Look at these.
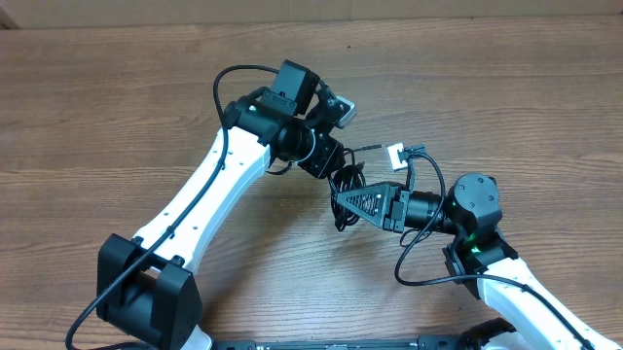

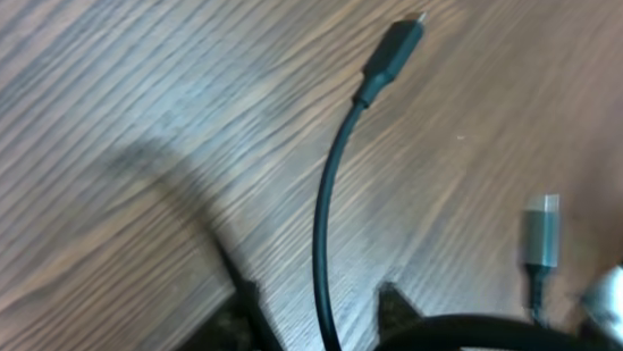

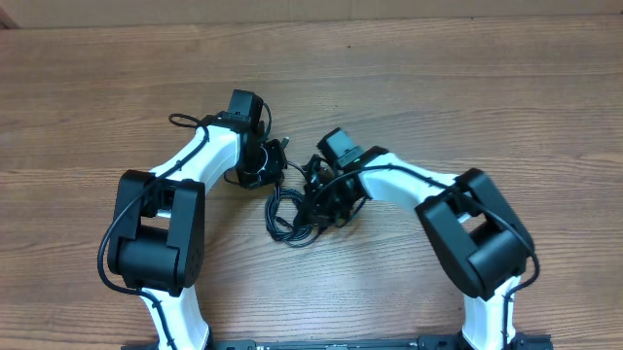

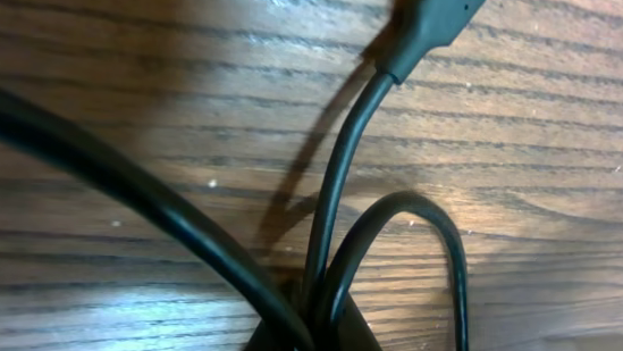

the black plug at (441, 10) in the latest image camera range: 68 mm
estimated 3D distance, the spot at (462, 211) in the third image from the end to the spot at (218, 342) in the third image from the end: 280 mm
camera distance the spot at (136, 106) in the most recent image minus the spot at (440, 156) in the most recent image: -29 mm
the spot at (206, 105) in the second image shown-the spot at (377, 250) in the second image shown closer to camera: the spot at (206, 105) in the second image shown
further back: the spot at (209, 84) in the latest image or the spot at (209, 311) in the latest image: the spot at (209, 311) in the latest image
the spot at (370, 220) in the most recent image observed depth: 84 mm
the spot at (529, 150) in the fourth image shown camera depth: 103 mm
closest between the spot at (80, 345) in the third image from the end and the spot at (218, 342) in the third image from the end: the spot at (218, 342) in the third image from the end
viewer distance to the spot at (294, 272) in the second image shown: 260 mm
